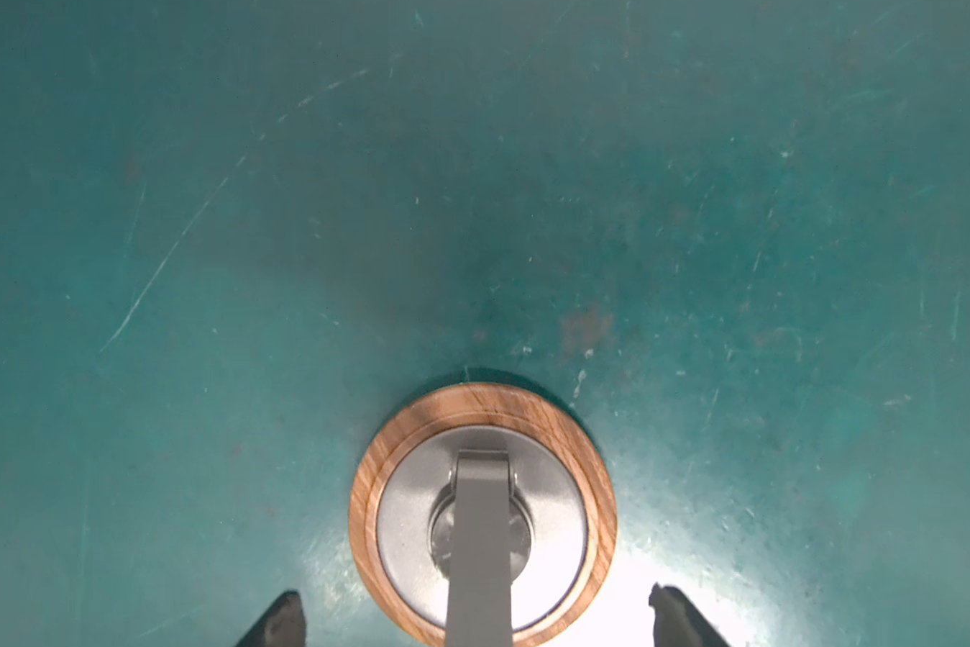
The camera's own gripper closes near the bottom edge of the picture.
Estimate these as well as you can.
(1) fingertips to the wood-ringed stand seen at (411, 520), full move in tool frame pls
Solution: 19 mm left, 34 mm down, 62 mm forward
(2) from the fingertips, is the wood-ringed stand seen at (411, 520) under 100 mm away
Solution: yes
